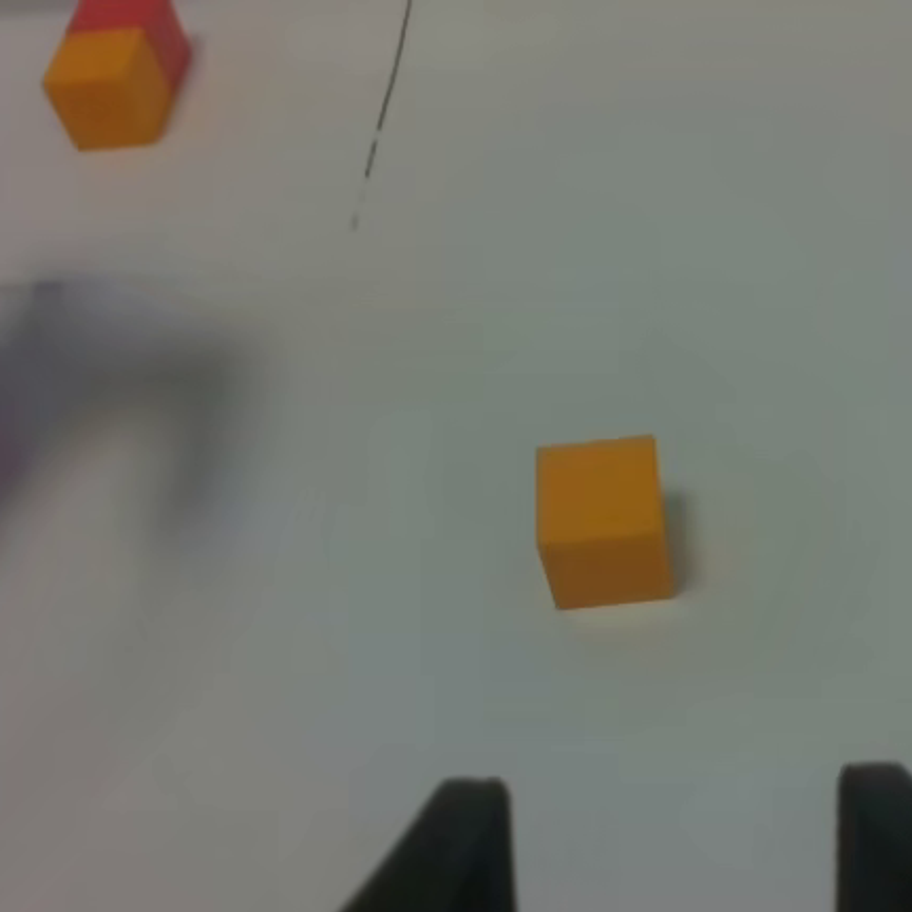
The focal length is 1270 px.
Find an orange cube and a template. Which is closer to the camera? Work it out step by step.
Orange cube: at (602, 522), depth ≈ 39.0 cm
Template: at (119, 72), depth ≈ 58.9 cm
Comparison: 39.0 < 58.9
Closer: orange cube
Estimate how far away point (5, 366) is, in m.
0.530
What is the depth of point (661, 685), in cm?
39.8
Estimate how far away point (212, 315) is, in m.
0.535
